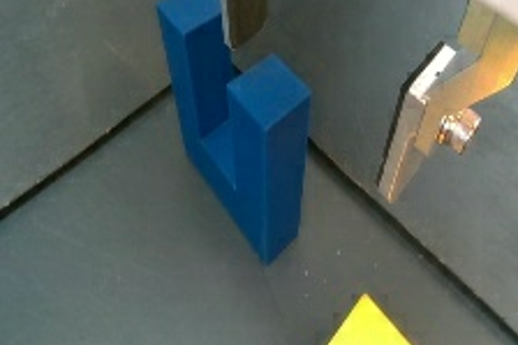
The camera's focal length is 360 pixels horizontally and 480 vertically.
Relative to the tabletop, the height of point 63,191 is 0 centimeters.
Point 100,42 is 4 centimeters above the tabletop.
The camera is 22 centimeters above the tabletop.
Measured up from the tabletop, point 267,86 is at 10 centimeters.
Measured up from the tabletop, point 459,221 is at 3 centimeters.
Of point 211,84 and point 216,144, point 216,144 is lower.
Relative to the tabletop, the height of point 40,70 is 4 centimeters.
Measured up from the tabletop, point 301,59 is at 3 centimeters.
